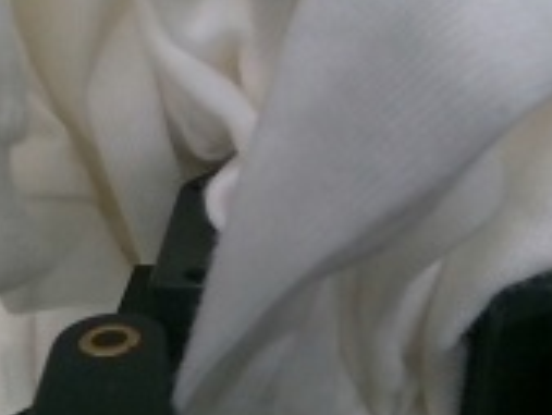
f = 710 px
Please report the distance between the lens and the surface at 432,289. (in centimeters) 8.0
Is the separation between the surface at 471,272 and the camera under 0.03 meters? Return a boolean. false
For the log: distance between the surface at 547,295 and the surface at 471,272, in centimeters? 0.8
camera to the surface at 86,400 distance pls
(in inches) 2.5
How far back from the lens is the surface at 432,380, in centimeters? 8.2
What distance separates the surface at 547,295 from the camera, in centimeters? 7.5
